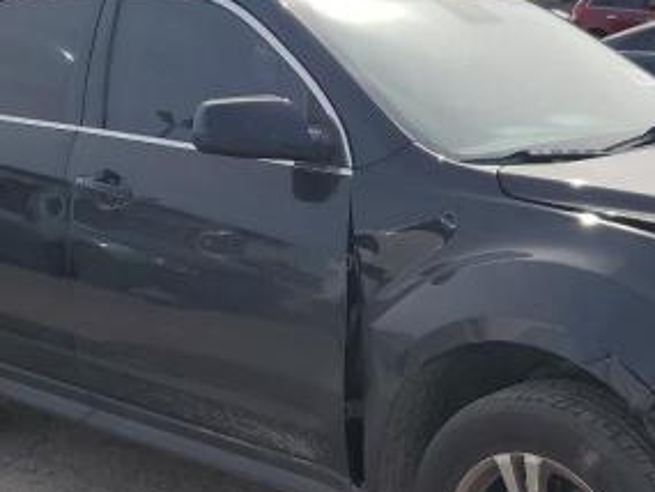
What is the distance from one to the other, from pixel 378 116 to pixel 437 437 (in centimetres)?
85

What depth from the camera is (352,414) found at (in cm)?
303

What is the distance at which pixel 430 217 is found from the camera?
2853 millimetres

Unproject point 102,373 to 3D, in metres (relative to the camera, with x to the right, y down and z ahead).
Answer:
(-0.71, 0.41, 3.74)

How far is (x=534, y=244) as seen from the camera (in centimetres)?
265

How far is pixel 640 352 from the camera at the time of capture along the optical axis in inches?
94.4

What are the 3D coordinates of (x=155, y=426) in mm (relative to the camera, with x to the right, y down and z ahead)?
(-531, 560, 3626)

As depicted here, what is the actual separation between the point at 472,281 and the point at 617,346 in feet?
1.36

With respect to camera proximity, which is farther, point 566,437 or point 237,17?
point 237,17

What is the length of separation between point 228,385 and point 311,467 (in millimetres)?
349

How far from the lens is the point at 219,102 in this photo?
120 inches

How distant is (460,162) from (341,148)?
324 mm

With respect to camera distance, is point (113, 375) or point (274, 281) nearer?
point (274, 281)

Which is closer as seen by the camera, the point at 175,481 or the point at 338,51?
the point at 338,51

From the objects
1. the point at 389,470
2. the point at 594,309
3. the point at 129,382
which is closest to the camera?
the point at 594,309

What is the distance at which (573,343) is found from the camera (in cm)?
250

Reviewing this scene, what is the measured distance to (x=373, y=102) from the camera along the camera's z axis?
308 cm

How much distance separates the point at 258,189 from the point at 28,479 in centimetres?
176

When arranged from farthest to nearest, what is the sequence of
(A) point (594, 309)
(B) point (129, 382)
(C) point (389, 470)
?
(B) point (129, 382)
(C) point (389, 470)
(A) point (594, 309)

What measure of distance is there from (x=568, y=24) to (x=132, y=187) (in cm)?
174

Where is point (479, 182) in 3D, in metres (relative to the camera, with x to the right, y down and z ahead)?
(0.37, -0.15, 2.83)

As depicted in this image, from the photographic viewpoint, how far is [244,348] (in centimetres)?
323

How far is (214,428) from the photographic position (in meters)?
3.43
